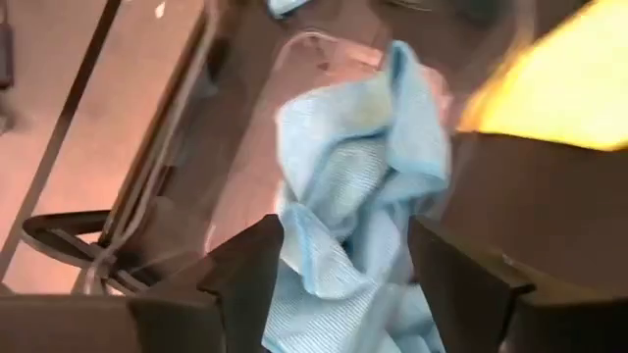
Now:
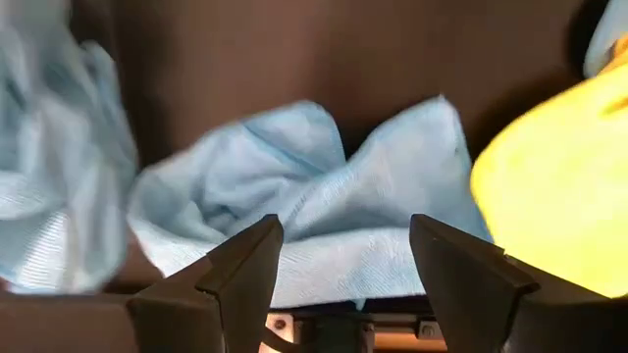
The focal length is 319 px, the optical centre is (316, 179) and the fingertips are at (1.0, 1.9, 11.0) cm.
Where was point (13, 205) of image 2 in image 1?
[343, 282]
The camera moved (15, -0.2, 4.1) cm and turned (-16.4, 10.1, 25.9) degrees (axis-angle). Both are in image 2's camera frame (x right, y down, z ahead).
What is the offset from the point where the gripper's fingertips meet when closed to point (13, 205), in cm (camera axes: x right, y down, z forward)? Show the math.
Same point in image 1: (343, 282)
Lens distortion: small
With the camera's turn undone = (343, 282) rotated by (16.4, -10.1, -25.9) degrees = (309, 181)
Parallax in x = 309 - 13 = 296 px
Pixels from centre = 309 - 316 = -7 px
Depth = (focal length * move right - pixels from centre * move ahead) / parallax = (319 * 15 - (-7) * 4.1) / 296 = (4785 - (-28.7)) / 296 = 4813.7 / 296 = 16.3 cm
Right of the camera ~ -15.7 cm
Down from the camera ~ 1.3 cm
From the fingertips = (right, down, depth) - fingertips = (-15.7, 1.3, 16.3) - (1.0, 1.9, 11.0) = (-16.7, -0.6, 5.3) cm
Between the fingers? no
